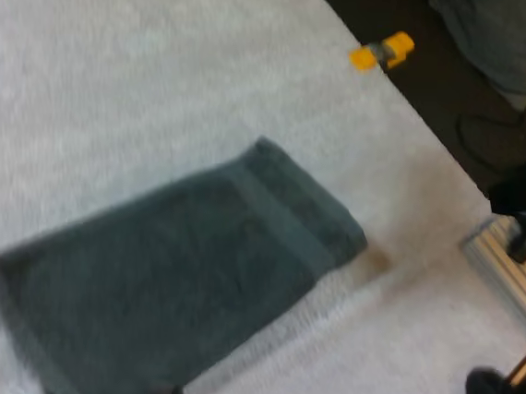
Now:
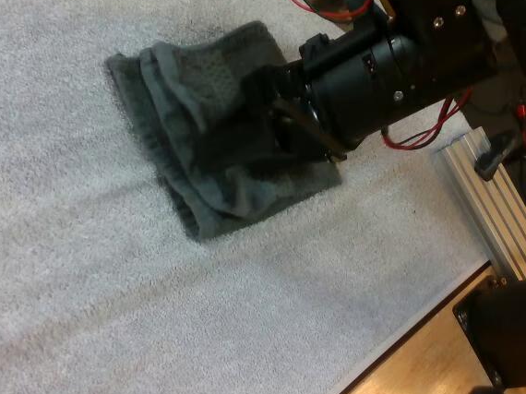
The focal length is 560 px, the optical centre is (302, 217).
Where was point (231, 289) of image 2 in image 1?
out of view
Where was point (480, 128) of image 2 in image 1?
[509, 215]
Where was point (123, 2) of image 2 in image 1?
[155, 159]
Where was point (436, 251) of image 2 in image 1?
[480, 344]
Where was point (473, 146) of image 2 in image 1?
[503, 231]
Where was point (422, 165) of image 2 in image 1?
[453, 258]
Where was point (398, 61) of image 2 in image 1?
moved
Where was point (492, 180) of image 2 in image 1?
out of view
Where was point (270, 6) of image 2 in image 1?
[288, 136]
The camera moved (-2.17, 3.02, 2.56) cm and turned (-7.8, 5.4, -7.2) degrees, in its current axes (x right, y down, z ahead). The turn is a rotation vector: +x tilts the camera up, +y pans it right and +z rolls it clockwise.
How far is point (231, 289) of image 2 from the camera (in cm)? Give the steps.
In image 1: out of view, so can't triangulate
Estimated depth ≈ 40.1 cm
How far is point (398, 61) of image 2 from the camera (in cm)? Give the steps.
In image 1: it moved, so can't triangulate
Estimated depth ≈ 30.2 cm
